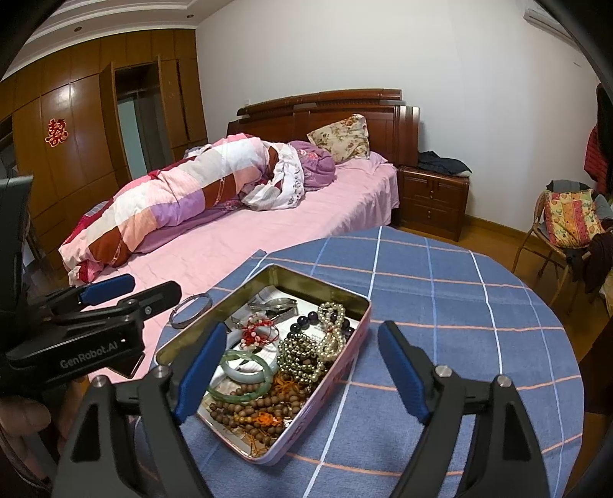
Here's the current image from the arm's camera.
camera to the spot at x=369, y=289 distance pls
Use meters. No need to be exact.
Somewhere near 0.32 meters.
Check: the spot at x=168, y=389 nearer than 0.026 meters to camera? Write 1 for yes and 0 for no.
0
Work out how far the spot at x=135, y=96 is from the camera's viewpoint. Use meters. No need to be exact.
Approximately 2.11 meters.
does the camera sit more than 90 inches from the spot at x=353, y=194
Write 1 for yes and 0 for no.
0
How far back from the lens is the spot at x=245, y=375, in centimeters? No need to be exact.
About 21 centimeters from the camera.
